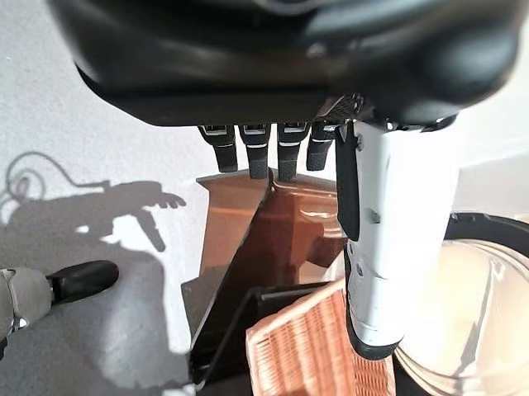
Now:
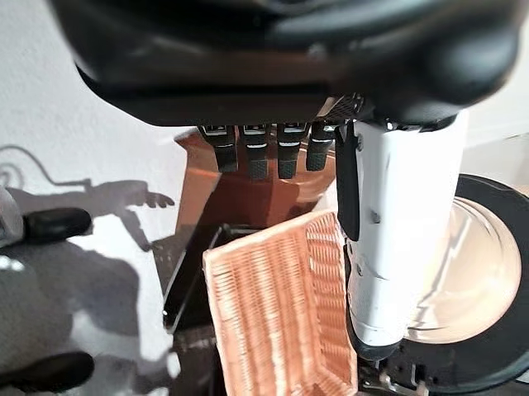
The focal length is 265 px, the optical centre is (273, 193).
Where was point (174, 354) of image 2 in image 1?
out of view
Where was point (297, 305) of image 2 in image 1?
[335, 366]
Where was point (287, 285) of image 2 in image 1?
[324, 346]
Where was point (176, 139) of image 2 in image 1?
[198, 180]
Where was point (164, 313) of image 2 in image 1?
[192, 364]
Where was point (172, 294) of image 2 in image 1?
[199, 342]
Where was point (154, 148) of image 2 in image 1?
[178, 190]
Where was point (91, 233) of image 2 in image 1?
[118, 284]
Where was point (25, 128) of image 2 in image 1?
[53, 184]
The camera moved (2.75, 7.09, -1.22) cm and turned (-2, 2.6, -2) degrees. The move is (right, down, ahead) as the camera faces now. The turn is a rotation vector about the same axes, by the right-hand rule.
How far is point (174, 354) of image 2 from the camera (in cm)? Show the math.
In image 1: out of view, so can't triangulate
Estimated depth: about 59.4 cm
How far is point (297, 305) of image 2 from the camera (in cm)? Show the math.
In image 1: (335, 366)
Lens distortion: small
With the camera's turn undone = (335, 366) rotated by (2, -2.6, 2) degrees = (316, 353)
Parallax in y = 353 - 305 = 48 px
Pixels from centre = 353 - 193 = 160 px
Depth = (focal length * move down - pixels from centre * move ahead) / parallax = (265 * 7.09 - 160 * (-1.22)) / 48 = (1878.85 - (-195.2)) / 48 = 2074.05 / 48 = 43.2 cm
